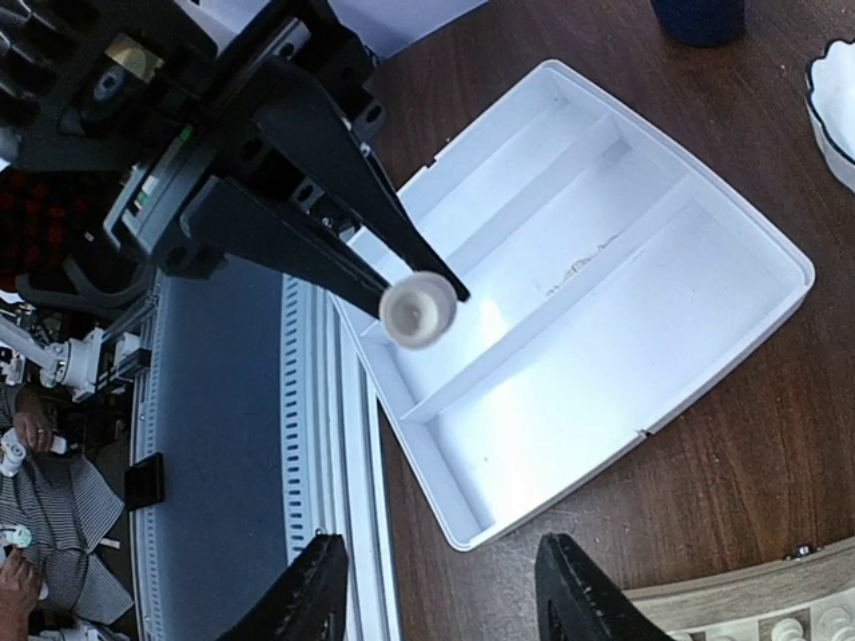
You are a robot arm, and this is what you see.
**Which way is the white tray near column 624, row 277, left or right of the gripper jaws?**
Right.

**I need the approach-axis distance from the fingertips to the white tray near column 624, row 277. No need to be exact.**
0.21 metres.

